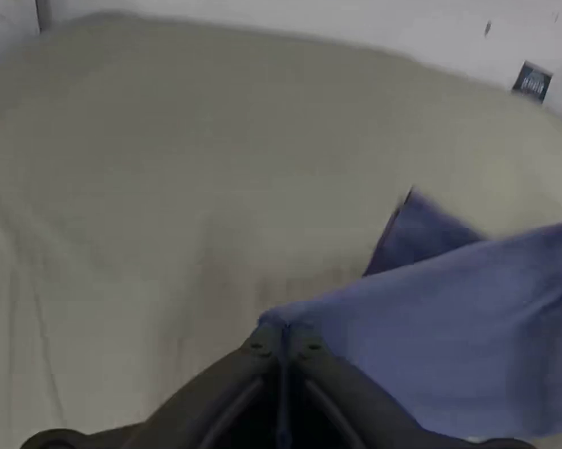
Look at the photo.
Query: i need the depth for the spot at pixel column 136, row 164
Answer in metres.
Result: 0.42m.
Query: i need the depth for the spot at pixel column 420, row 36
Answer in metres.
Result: 0.90m.
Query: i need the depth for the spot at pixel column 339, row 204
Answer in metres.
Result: 0.43m.
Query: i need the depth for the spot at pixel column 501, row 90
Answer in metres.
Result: 0.98m.
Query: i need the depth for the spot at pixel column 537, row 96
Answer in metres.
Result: 0.99m.
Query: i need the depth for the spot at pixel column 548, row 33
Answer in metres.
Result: 0.79m.
